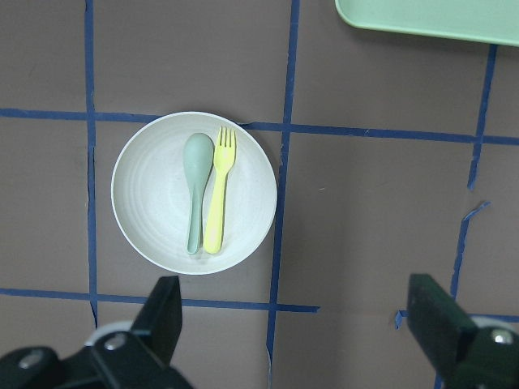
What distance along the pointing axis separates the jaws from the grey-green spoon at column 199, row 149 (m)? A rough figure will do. about 0.31 m
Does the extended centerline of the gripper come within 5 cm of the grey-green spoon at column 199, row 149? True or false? false
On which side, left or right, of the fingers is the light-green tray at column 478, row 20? right
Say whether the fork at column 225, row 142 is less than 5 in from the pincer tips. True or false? false
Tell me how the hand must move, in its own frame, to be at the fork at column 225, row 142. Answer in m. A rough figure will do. left by 0.07 m, up by 0.04 m and forward by 0.31 m
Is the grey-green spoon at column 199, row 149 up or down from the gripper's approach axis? up
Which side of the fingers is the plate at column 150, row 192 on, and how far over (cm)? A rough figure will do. left by 16 cm
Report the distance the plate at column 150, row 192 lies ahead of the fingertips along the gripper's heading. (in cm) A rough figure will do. about 31 cm
